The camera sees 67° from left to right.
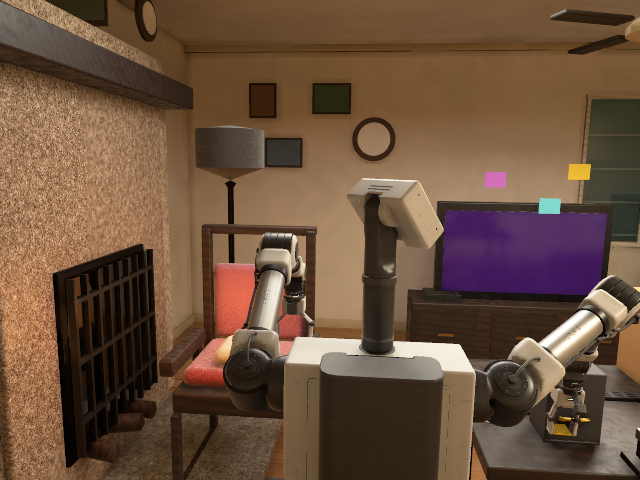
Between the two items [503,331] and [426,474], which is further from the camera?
[503,331]

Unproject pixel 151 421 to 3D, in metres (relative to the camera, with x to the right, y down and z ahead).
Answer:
(-1.018, 1.096, 2.943)

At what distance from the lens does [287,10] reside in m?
3.499

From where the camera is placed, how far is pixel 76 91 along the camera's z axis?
212.6 cm

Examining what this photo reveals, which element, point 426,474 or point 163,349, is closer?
point 426,474

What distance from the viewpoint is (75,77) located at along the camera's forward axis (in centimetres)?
203.2

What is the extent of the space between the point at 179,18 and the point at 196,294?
257.4cm

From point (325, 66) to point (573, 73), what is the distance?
7.273 ft

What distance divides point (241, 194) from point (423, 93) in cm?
196.3

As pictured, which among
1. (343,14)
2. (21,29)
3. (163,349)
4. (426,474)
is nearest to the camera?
(426,474)

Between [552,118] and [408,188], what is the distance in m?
4.203

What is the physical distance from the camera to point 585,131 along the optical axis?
4.372 meters

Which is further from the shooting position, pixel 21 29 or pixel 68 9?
pixel 68 9

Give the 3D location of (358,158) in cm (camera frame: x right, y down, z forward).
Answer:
(36.5, -77.2, 461.7)

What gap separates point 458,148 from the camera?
4.521 m

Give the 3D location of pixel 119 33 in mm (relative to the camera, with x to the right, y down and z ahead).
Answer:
(-1394, -1436, 3387)

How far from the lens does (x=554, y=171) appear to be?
14.683ft

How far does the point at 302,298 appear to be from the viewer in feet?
5.113

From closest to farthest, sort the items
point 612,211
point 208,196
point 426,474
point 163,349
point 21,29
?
1. point 426,474
2. point 21,29
3. point 163,349
4. point 612,211
5. point 208,196

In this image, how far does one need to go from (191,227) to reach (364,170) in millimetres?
1803

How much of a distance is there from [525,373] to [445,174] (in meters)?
3.838

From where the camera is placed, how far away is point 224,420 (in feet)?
9.728

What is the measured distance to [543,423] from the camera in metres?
1.449
